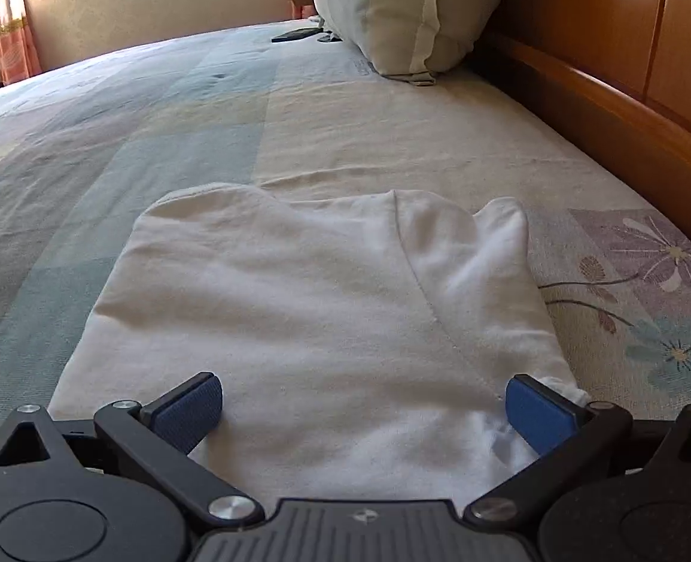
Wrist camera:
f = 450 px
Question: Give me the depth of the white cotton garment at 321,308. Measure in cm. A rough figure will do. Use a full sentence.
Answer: Looking through the camera, the white cotton garment at 321,308 is about 18 centimetres away.

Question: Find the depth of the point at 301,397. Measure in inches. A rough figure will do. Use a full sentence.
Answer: The point at 301,397 sits 6 inches from the camera.

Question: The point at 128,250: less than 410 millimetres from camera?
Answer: Yes.

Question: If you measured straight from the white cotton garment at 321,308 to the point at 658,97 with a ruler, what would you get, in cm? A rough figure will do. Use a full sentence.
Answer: The point at 658,97 lies at a distance from the white cotton garment at 321,308 of about 33 centimetres.

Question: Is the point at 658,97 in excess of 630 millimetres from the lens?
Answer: No.

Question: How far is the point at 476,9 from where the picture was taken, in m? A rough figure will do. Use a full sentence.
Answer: The estimated depth of the point at 476,9 from the camera is 0.50 metres.

